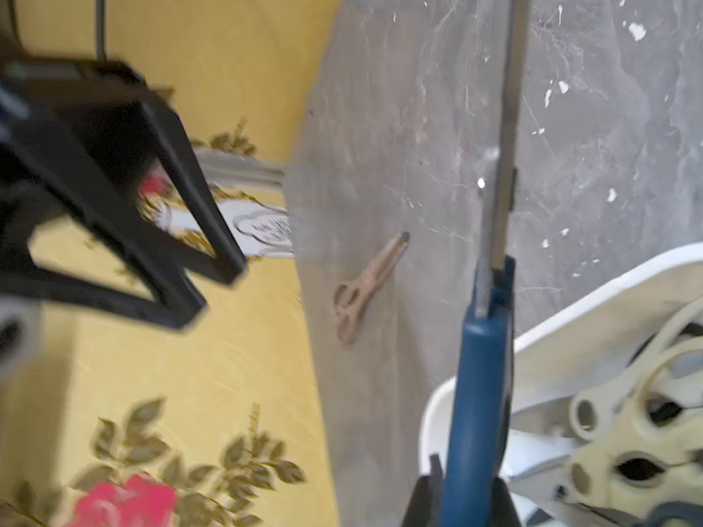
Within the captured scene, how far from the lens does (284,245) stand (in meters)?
0.869

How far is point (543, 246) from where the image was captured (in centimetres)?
27.0

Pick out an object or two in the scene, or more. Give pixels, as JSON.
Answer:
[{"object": "blue-handled scissors", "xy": [484, 374]}]

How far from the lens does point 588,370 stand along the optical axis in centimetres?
23.4

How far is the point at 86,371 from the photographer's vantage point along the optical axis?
0.640 metres

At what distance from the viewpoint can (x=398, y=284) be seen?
453 mm

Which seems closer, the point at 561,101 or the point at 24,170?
the point at 24,170

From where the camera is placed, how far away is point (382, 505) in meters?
0.463

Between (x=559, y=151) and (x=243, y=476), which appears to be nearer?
(x=559, y=151)

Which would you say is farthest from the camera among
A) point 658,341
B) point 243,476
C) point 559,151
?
point 243,476

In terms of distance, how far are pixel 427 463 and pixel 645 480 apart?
13.5 centimetres

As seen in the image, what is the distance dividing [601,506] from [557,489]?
0.044 metres

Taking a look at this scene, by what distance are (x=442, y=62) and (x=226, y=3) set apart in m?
0.456

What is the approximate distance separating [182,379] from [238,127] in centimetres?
43.8

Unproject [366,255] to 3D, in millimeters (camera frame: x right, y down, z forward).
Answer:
(21, -9, 527)

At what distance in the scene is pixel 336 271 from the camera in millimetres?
618

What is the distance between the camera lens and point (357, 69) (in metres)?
0.574

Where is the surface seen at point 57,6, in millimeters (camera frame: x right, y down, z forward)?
(-377, -321, 680)
